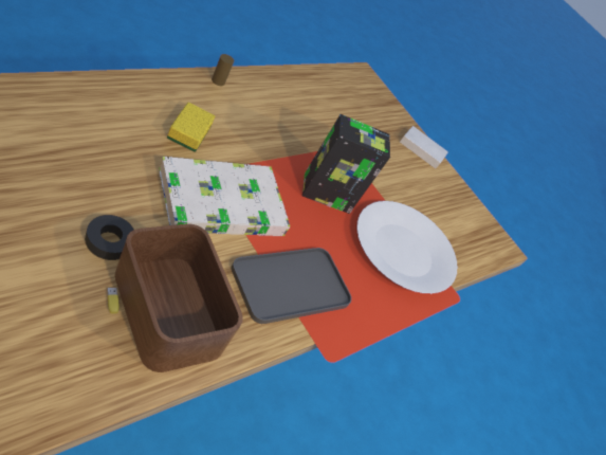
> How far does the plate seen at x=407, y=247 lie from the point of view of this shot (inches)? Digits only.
45.5
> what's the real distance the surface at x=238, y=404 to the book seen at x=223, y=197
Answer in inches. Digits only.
31.9
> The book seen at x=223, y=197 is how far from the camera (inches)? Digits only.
39.6
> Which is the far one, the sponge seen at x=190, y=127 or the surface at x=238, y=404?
surface at x=238, y=404
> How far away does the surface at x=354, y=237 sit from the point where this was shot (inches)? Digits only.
44.0
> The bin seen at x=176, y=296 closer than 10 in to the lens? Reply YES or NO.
NO
